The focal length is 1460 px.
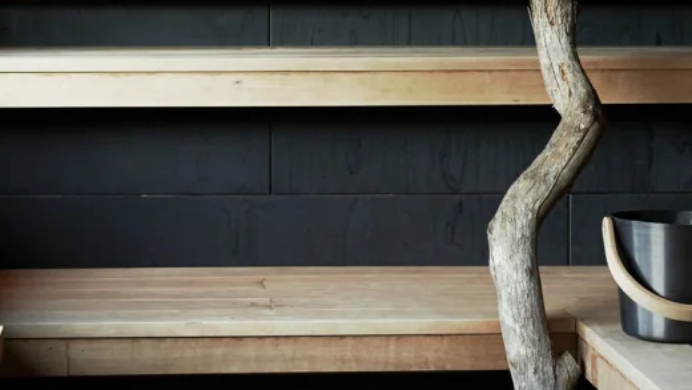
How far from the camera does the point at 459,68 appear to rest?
307 centimetres

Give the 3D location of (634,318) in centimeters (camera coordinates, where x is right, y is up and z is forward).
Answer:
(55, -24, 287)

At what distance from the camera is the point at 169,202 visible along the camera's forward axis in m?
3.49

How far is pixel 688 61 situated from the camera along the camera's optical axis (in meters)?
3.17

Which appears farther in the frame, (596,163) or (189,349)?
(596,163)

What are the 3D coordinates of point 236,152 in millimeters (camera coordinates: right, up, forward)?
(-262, 102, 3488)

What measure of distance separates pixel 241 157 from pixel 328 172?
210 mm

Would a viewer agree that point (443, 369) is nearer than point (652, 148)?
Yes

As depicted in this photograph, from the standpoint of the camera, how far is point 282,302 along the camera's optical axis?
3115 mm

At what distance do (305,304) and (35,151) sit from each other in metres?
0.81

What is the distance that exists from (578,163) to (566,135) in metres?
0.06

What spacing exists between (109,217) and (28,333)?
0.65 m

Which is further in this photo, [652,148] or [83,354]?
[652,148]

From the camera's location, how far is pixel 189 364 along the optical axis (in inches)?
115

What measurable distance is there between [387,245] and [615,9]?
0.79m

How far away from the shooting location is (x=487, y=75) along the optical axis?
309 centimetres

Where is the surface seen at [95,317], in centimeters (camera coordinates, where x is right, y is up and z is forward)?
(-51, -25, 295)

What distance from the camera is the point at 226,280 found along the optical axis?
334 cm

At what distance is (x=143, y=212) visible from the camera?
3485 mm

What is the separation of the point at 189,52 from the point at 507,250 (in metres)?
0.84

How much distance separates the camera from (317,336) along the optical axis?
2950 mm
